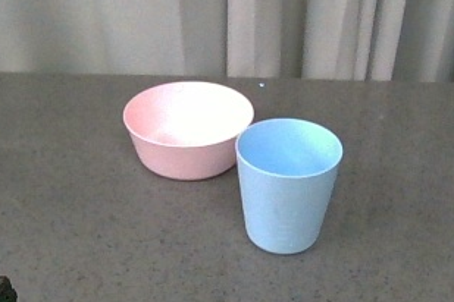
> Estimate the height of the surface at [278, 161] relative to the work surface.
5.2cm
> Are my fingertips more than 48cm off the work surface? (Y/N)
N
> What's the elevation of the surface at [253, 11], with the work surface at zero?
8.9cm
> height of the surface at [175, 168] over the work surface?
1.7cm
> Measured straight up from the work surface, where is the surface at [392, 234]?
0.0cm
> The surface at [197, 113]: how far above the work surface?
1.9cm
